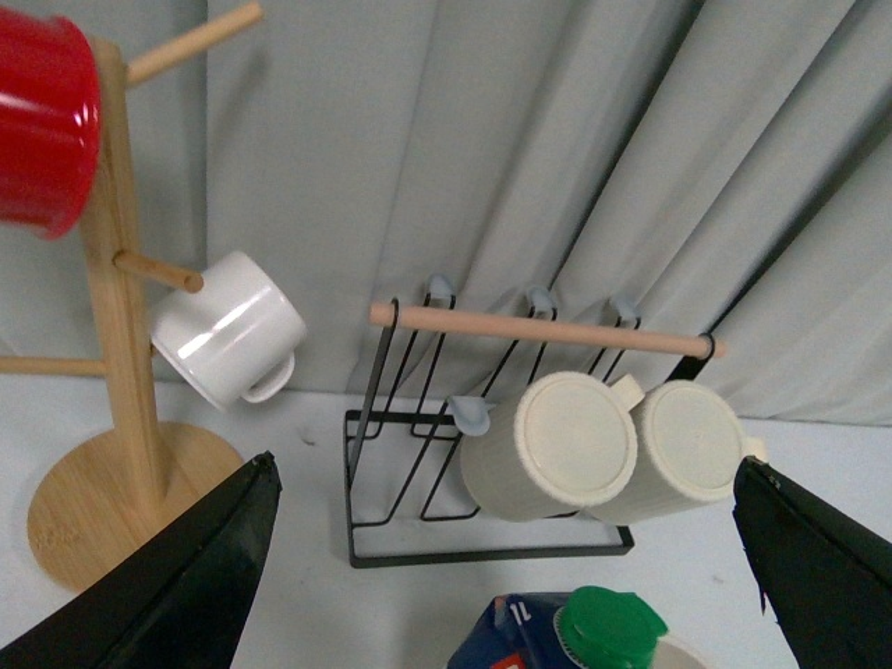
[INFO] the red cup at (42, 126) vertical displacement from end effector boresight, wrist camera (inches): up: 1.7
[INFO] the red cup at (42, 126) camera depth (inches): 6.4
[INFO] the red cup at (42, 126) horizontal side vs hand: left
